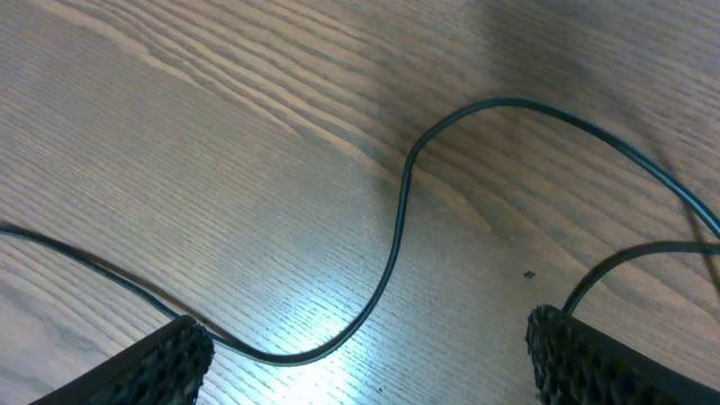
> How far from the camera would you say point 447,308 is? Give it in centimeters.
Approx. 22.1 cm
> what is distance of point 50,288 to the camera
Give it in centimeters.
Approx. 25.0 cm
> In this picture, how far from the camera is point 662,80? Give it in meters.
Approx. 0.215 m
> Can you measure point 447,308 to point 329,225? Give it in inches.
Approx. 3.5 in
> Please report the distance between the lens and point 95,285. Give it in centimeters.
Approx. 24.6 cm
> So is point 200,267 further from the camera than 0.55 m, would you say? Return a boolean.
False
